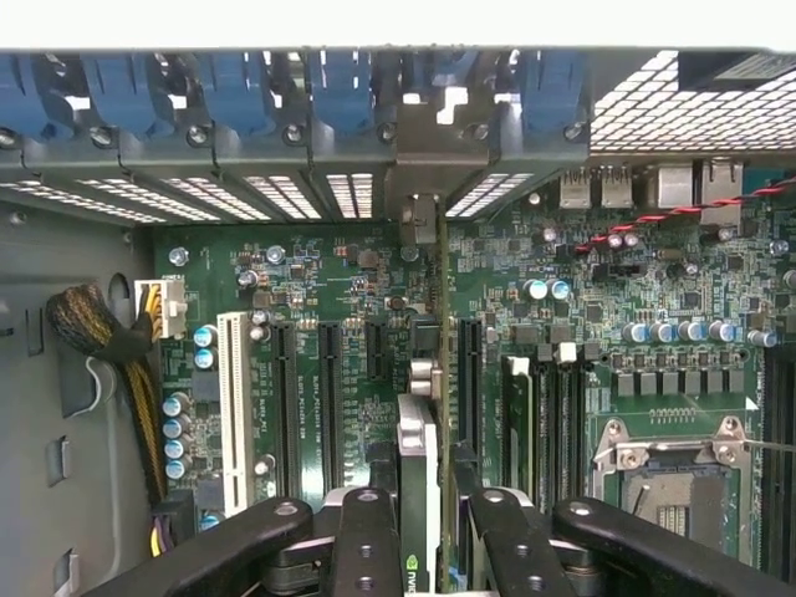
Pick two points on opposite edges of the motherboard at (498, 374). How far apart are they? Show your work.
Actual size ≈ 27.4 cm
Opposite edges: (162, 369), (764, 379)
Size in pixels = √((764 − 162)² + (379 − 369)²) = 602 px
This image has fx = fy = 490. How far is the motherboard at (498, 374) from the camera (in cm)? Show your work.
Distance = focal length × actual size ÷ size in pixels = 490 × 27.4 ÷ 602 = 22.3 cm
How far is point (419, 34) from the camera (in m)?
0.07
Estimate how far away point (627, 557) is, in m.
0.09
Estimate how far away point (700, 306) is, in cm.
22.3
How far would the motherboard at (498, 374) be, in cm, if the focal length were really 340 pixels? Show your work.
Distance = focal length × actual size ÷ size in pixels = 340 × 27.4 ÷ 602 = 15.5 cm
